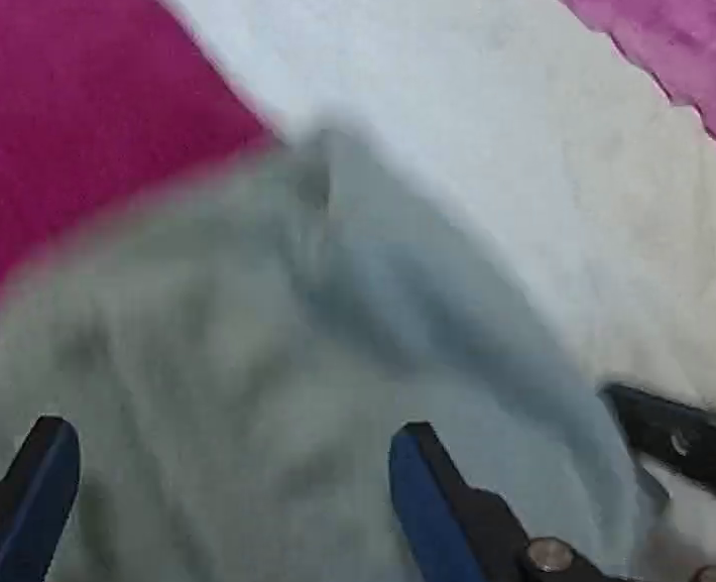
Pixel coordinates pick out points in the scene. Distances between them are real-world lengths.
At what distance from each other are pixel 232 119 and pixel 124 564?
0.183 meters

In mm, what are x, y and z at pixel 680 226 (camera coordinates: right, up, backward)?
(180, 33, -308)

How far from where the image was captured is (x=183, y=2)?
292 millimetres

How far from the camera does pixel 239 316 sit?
17.2 cm

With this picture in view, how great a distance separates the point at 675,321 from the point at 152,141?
249 millimetres

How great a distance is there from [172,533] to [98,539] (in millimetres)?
21

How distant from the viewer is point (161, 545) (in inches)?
5.59

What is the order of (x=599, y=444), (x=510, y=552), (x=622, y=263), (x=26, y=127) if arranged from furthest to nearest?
(x=622, y=263) > (x=26, y=127) > (x=599, y=444) > (x=510, y=552)

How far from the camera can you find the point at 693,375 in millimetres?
257

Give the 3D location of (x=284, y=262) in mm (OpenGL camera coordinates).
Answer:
(-21, 8, -180)

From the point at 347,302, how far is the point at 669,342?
0.563 feet

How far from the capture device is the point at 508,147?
0.969ft

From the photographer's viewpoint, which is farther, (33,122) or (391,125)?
(391,125)

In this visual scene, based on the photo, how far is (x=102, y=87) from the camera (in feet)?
0.795

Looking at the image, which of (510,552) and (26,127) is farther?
(26,127)

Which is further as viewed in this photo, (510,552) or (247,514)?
(247,514)

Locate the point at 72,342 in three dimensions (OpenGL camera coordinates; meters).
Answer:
(-0.082, -0.016, -0.165)

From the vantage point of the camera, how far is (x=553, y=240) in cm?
27.0

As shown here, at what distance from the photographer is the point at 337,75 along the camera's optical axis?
0.945ft

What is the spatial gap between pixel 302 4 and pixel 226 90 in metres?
0.092

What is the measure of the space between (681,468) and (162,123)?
0.765 feet

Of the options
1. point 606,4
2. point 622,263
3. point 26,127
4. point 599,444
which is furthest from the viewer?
point 606,4

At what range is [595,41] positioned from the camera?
1.289ft
